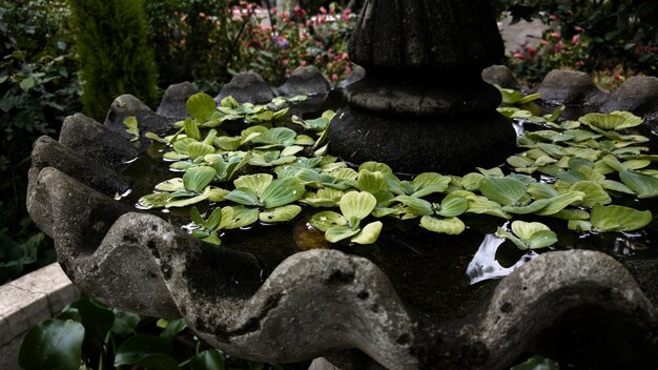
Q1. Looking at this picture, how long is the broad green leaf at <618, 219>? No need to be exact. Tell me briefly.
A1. Maybe 0.1 m.

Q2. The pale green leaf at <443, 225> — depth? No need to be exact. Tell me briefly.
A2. 1.3 m from the camera.

